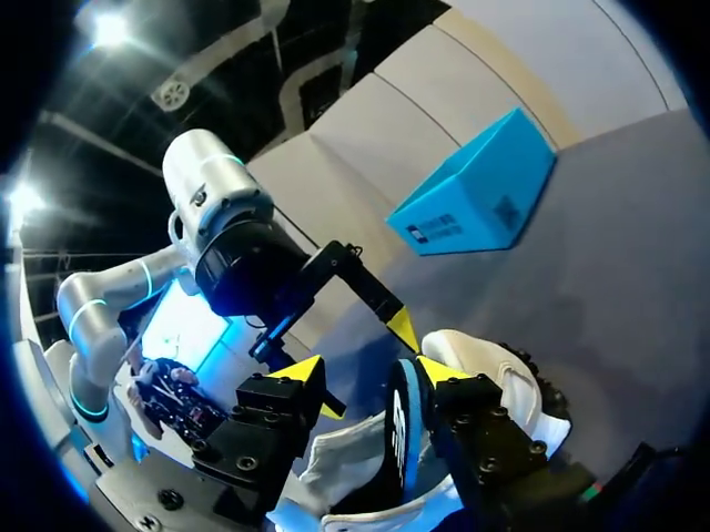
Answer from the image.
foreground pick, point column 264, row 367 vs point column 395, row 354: point column 395, row 354
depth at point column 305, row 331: 186 centimetres
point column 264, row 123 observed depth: 390 centimetres
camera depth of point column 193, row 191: 17 centimetres
